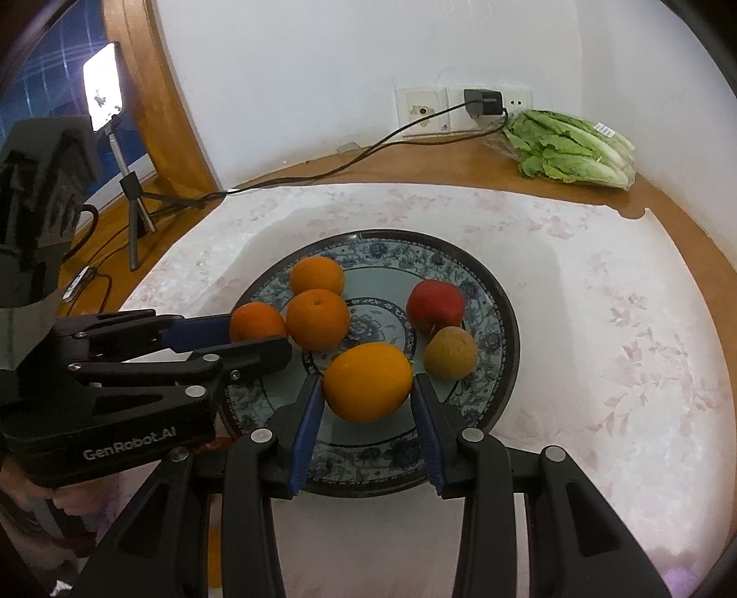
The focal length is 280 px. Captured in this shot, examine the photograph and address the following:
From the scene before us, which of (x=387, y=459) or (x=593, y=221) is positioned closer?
(x=387, y=459)

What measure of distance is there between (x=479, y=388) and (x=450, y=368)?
0.064 feet

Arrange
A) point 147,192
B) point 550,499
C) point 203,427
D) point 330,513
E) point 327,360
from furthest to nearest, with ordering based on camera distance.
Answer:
point 147,192 > point 327,360 > point 330,513 > point 203,427 > point 550,499

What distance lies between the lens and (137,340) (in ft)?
0.37

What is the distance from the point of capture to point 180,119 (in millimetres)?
302

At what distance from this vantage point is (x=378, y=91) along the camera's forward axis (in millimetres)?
358

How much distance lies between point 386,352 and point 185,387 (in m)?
0.08

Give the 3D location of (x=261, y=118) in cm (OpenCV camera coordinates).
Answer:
(-17.4, -30.7, 35.7)

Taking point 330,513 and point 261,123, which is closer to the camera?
point 330,513

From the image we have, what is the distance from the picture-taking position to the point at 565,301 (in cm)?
15.8

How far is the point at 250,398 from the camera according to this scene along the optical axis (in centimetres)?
14.4

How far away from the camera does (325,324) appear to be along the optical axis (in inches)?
5.71

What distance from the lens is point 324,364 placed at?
0.518 feet

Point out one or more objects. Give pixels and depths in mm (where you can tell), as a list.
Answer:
- red apple (435, 304): 140 mm
- blue-patterned plate (498, 322): 144 mm
- yellower orange (367, 375): 109 mm
- small brownish fruit (450, 352): 125 mm
- small tripod (131, 193)

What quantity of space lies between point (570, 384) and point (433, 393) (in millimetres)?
90

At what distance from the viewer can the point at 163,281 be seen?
0.859 ft

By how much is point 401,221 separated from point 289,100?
313 millimetres

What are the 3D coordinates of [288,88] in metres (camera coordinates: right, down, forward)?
(-0.126, -0.343, 0.330)
